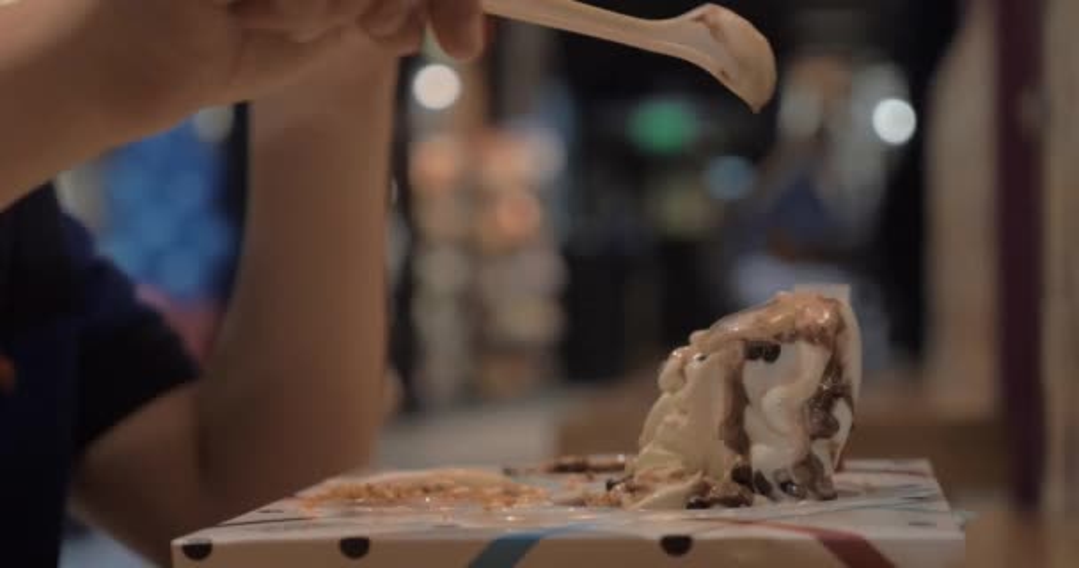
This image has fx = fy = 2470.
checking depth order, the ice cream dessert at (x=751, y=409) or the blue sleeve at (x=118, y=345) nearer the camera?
The ice cream dessert

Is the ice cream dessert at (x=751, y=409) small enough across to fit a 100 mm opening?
Yep

